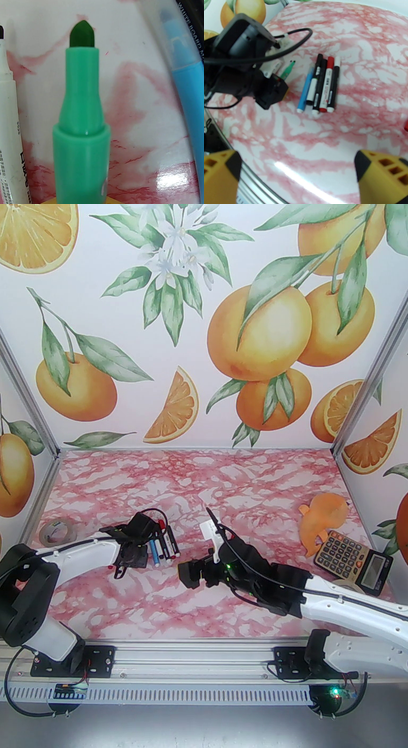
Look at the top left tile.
Move the jaws to point at the green pen at (79,131): how far each way? Answer: Right by 0.4cm and up by 5.8cm.
Move the jaws to point at the blue pen at (194,119): how far each way? Answer: Right by 5.2cm and up by 4.5cm.
Move the jaws to point at the black-nibbed white pen at (3,119): how far each way? Answer: Left by 2.7cm and up by 4.0cm.
Determine the axial distance between the fingertips and the black-nibbed white pen at (3,119). Answer: 1.0cm.
